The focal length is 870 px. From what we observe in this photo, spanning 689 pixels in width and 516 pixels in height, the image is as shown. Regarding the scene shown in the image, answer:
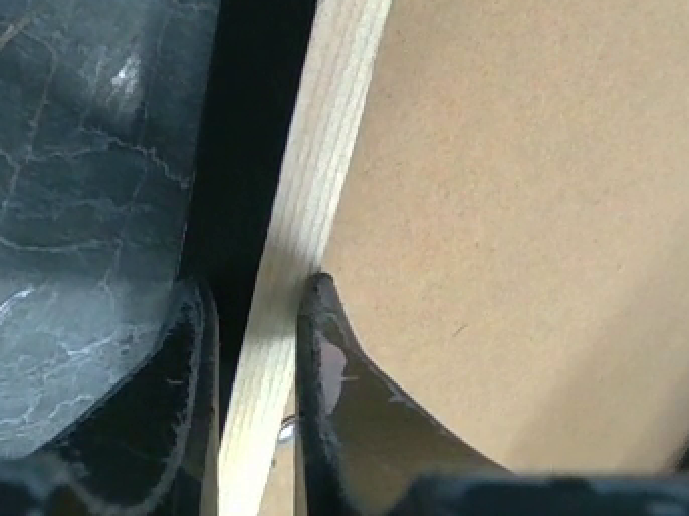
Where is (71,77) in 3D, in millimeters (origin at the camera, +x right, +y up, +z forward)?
(-38, 25, 117)

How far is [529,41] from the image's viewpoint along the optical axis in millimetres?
164

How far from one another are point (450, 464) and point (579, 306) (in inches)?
7.04

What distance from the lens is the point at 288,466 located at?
175 millimetres

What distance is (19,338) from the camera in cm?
13.7

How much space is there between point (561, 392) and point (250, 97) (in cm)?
18.2

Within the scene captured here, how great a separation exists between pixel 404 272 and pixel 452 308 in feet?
0.09

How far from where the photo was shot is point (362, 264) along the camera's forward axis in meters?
0.17

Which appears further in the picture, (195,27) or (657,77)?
(657,77)

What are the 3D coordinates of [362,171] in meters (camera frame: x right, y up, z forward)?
(0.003, 0.015, 0.153)

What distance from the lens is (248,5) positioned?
123 millimetres

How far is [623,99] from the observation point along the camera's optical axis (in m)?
0.20

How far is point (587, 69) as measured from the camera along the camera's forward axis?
18.3cm

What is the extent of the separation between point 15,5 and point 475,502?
95 mm

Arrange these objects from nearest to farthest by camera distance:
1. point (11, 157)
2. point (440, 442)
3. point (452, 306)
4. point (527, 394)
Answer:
point (440, 442)
point (11, 157)
point (452, 306)
point (527, 394)

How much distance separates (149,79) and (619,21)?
4.13 inches

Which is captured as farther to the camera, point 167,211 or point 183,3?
point 167,211

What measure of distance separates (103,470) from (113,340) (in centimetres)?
8.0

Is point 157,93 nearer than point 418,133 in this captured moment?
Yes

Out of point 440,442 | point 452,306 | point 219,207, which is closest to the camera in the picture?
point 440,442

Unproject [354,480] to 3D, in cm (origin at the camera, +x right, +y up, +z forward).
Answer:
(0.1, -1.8, 7.1)

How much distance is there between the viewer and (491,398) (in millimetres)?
245

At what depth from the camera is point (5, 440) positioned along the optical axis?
0.15 meters
